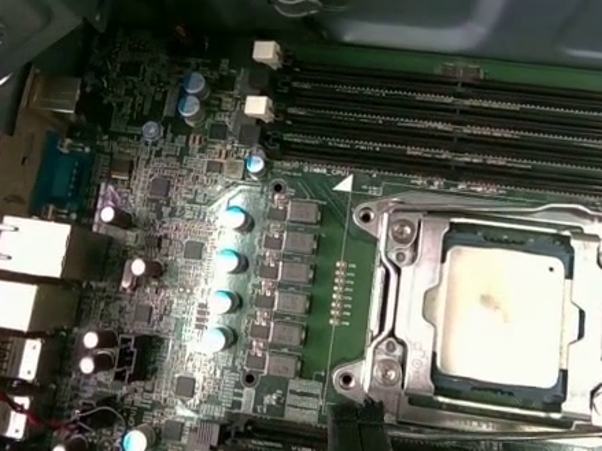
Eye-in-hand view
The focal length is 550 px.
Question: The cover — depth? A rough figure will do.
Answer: Its depth is about 18 cm.

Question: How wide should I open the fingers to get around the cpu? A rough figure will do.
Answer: Something like 4 cm.

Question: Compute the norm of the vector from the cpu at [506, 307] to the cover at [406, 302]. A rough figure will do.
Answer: Around 3 cm, point to point.

